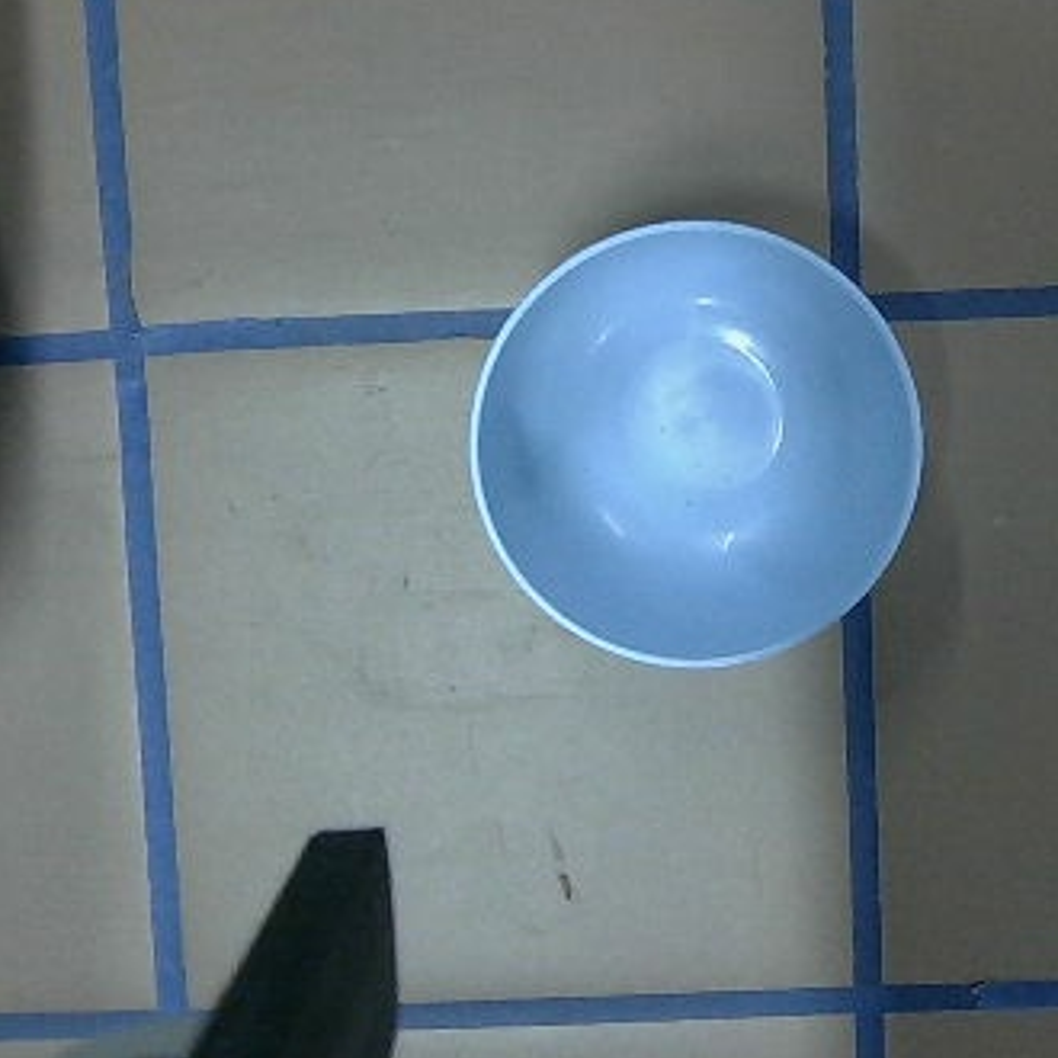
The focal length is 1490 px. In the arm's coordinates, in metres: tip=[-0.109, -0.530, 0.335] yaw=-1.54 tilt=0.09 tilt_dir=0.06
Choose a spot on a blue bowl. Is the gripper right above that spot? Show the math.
Blue bowl: at (694, 424)
Spot straight below the gripper: (770, 471)
Offset right in the picture ≈ -0.025 m
Offset up in the picture ≈ 0.016 m
Picture right, in the arm's axes = (cos(yaw), sin(yaw)) = (cos(-1.54), sin(-1.54)) = (0.031, -1.000)
Picture up, in the arm's axes = (-sin(yaw), cos(yaw)) = (1.000, 0.031)
Move = offset right × picture right + offset up × picture up = -0.025 × (0.031, -1.000) + 0.016 × (1.000, 0.031) = (0.015, 0.025) m
Target = tip + move = (-0.109, -0.530) + (0.015, 0.025) = (-0.094, -0.505) m
Distance to move = √(0.015² + 0.025²) = 0.029 m
Lined up (within 0.02 m)? 0.029 ≥ 0.02, so no
